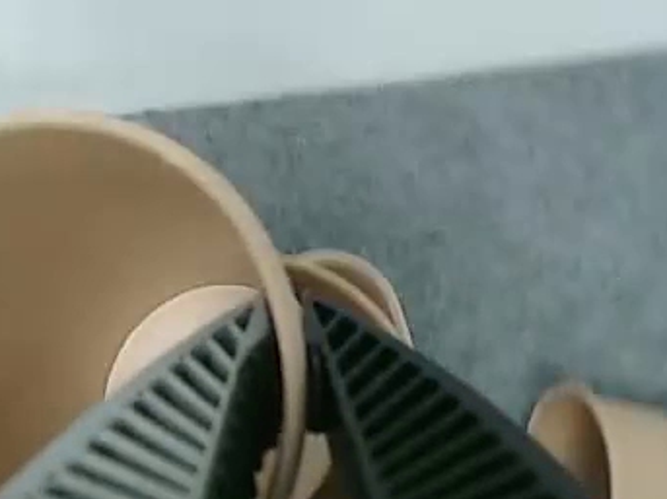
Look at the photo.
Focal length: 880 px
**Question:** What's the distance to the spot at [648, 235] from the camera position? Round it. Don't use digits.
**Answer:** thirty-nine centimetres

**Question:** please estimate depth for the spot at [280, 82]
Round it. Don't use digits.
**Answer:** forty-five centimetres

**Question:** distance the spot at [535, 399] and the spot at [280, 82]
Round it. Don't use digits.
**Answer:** twenty-one centimetres

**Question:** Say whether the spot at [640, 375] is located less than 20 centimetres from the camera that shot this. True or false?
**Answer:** false

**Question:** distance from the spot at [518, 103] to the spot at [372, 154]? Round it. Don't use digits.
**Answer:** eight centimetres

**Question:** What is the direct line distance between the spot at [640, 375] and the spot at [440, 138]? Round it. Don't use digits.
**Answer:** fourteen centimetres

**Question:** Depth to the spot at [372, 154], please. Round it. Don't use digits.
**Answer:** forty centimetres

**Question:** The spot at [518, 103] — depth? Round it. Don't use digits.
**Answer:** forty-two centimetres

